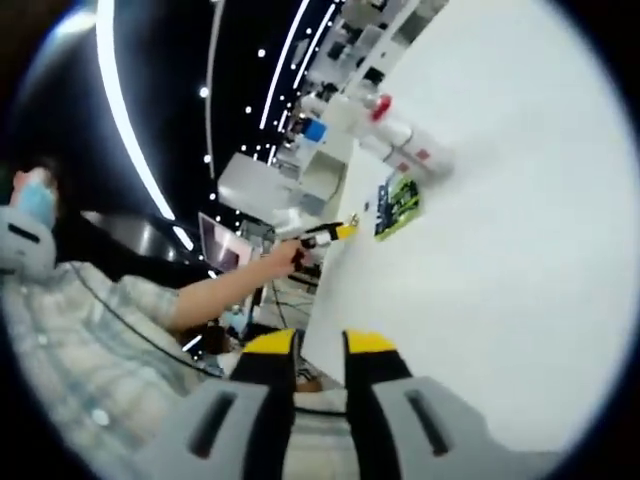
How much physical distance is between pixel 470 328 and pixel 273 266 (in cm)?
40.3

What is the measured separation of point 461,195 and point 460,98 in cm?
20.3

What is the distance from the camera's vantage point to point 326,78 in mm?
4672

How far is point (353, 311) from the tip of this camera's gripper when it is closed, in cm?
24.9

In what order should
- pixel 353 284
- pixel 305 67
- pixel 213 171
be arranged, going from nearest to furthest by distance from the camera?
pixel 353 284, pixel 213 171, pixel 305 67

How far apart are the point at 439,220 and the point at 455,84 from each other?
0.959ft

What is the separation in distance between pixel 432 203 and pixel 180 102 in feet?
11.083

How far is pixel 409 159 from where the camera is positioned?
0.826ft

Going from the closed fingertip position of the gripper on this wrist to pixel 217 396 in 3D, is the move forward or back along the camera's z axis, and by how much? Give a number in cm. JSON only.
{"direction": "back", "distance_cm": 7.9}

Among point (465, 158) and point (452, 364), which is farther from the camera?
point (465, 158)

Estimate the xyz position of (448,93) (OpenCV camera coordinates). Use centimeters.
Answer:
(24.7, -28.0, 27.4)

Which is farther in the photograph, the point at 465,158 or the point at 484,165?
the point at 465,158

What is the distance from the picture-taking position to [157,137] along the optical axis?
1989 mm

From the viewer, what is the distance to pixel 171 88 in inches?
65.19

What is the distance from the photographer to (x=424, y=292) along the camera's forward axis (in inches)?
8.72

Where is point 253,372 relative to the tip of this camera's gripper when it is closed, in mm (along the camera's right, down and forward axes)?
(-37, -4, -62)

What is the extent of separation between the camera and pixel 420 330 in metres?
0.201

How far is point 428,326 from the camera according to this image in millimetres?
193

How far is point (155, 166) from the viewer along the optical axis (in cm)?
224.8

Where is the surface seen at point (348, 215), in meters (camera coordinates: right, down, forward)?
(0.078, -0.065, 0.578)

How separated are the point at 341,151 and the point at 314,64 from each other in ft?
13.052

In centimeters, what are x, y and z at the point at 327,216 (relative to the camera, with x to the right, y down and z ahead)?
(12.1, -39.2, 368.9)

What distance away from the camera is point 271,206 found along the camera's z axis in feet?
14.795

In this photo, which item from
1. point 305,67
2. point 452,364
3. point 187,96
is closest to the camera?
point 452,364

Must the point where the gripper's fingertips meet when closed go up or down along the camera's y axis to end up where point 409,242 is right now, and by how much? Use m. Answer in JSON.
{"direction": "up", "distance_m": 0.050}

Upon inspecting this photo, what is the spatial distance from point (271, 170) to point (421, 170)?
15.701 ft

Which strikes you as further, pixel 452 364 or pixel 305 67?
pixel 305 67
